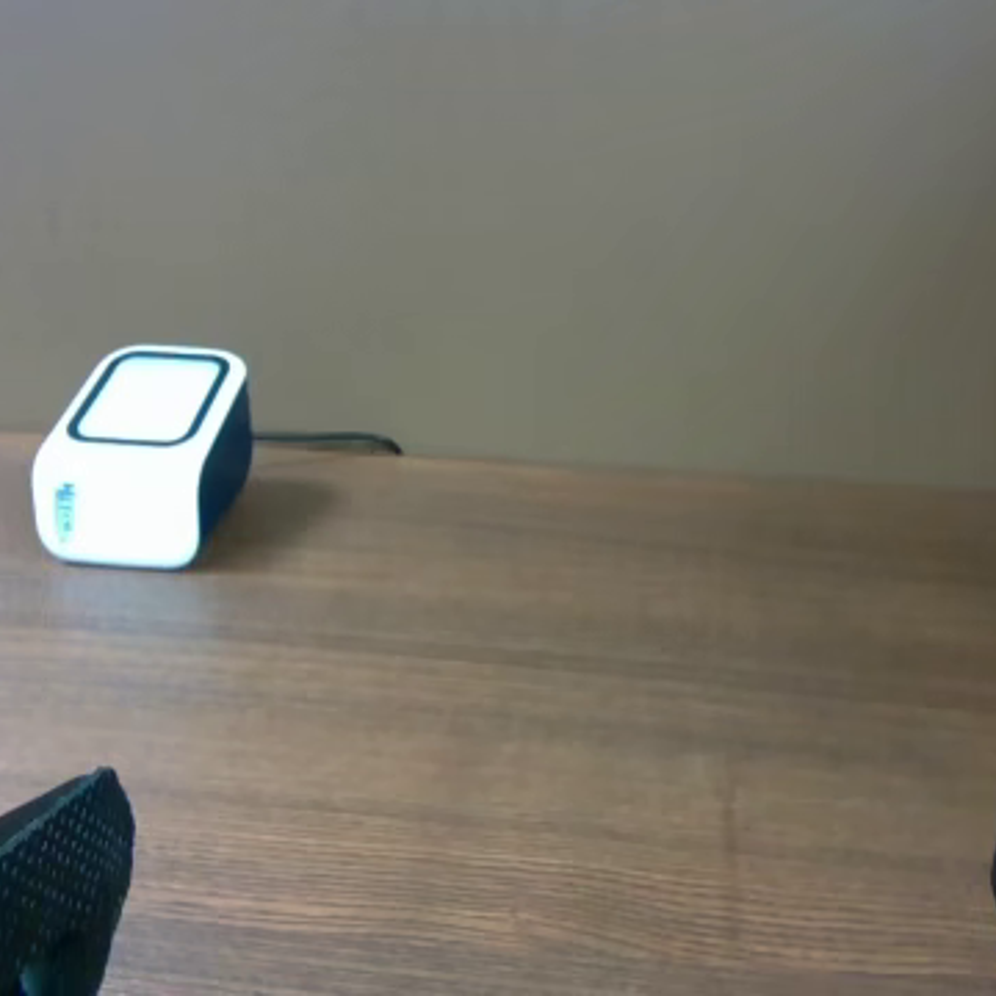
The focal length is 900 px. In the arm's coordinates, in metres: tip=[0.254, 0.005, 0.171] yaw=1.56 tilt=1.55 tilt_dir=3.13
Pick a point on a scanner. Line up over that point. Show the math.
Scanner: pixel (142, 455)
Spot straight below the gripper: below the image
Gap right in the image: about -0.218 m
Gap up in the image: about 0.361 m
Image right, in the arm's axes = (cos(yaw), sin(yaw)) = (cos(1.56), sin(1.56)) = (0.011, 1.000)
Image up, in the arm's axes = (-sin(yaw), cos(yaw)) = (-1.000, 0.011)
Move = gap right * image right + gap up * image up = -0.218 * (0.011, 1.000) + 0.361 * (-1.000, 0.011) = (-0.363, -0.214) m
Goal = tip + move = (0.254, 0.005) + (-0.363, -0.214) = (-0.109, -0.209) m
Length of the move = sqrt((-0.363)^2 + (-0.214)^2) = 0.421 m
Already lined up (within 0.02 m)? 0.421 >= 0.02, so no
